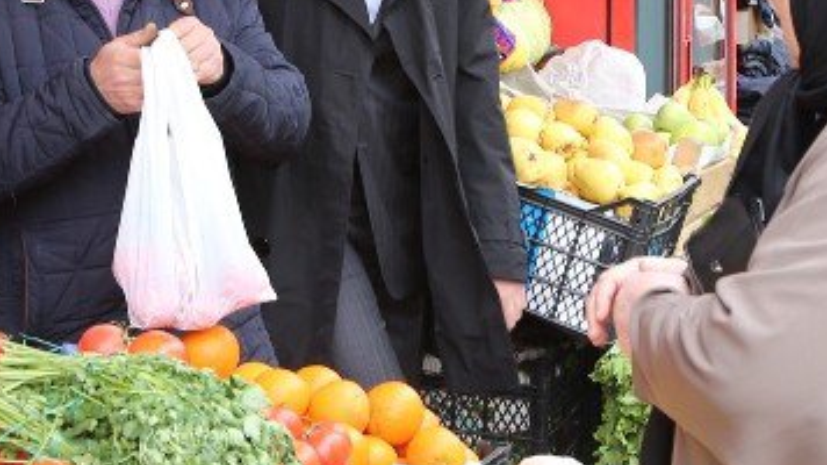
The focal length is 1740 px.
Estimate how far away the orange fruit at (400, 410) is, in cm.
342.0
